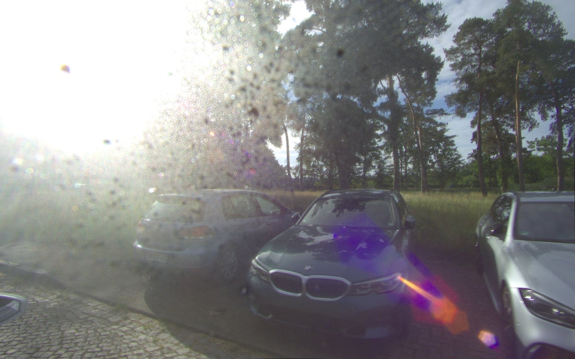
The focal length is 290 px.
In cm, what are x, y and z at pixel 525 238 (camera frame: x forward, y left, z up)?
(327, -264, -58)

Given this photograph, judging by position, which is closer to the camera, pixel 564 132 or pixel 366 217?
pixel 366 217

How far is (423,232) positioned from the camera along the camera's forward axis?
20.4 ft

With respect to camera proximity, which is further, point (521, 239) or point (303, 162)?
point (303, 162)

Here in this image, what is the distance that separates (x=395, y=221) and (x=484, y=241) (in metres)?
2.76

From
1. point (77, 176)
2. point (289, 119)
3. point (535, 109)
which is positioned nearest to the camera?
point (289, 119)

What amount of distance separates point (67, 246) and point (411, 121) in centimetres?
5292

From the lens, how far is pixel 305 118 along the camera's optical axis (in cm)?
858

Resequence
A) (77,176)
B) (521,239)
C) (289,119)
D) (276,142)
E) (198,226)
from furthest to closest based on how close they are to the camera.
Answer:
(77,176)
(276,142)
(289,119)
(198,226)
(521,239)

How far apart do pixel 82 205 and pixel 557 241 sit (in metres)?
12.1

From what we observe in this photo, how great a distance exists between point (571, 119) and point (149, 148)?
50266 millimetres

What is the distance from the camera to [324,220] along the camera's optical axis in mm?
5324

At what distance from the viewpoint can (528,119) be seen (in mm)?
39942

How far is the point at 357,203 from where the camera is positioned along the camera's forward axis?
4664mm

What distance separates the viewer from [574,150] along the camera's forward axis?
3622 cm

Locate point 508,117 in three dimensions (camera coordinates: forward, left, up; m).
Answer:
(42.74, -32.08, 9.40)

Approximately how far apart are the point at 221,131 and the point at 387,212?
65.4 ft

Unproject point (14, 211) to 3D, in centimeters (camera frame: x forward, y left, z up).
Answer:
(1059, 984, -91)

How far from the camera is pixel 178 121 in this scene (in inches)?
1071

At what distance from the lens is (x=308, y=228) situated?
14.1 feet

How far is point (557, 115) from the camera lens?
1334 inches

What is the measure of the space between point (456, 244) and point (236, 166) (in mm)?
19431

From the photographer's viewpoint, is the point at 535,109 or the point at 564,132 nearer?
the point at 564,132
